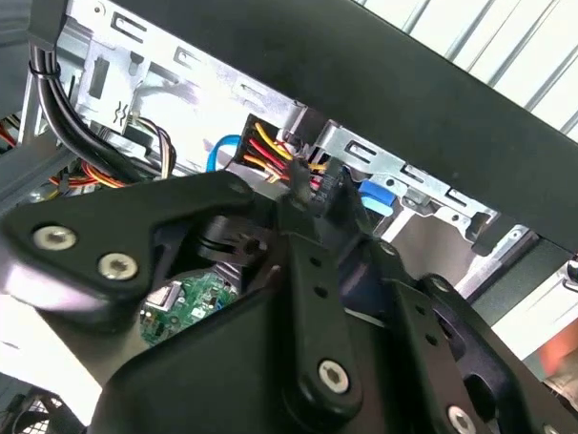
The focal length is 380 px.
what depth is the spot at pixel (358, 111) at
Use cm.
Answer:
Looks like 13.1 cm.
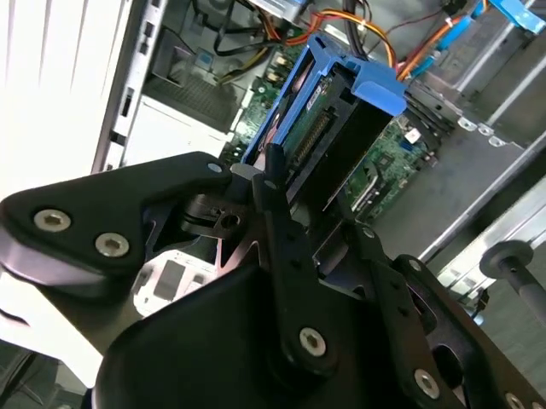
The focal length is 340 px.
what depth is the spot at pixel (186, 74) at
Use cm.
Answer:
Looks like 37.0 cm.
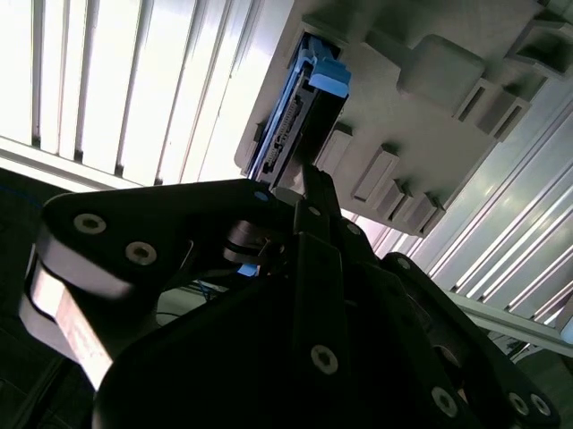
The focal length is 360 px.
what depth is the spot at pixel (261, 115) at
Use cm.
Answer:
Looks like 31.1 cm.
